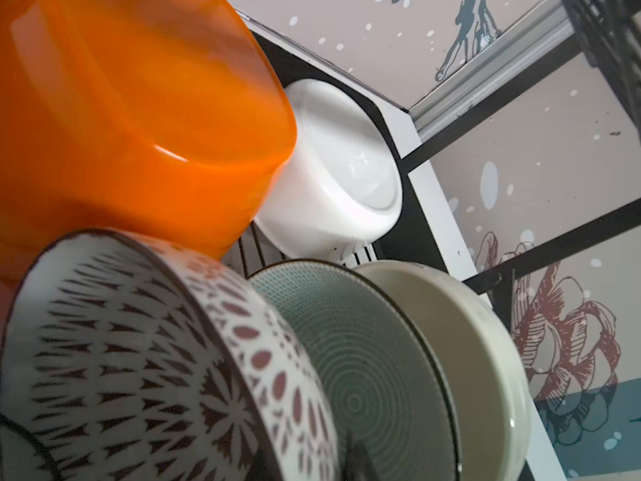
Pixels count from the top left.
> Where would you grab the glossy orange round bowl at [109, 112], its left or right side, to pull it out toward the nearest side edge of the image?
left
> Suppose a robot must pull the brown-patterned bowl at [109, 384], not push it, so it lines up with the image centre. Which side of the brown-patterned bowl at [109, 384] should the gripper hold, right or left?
right
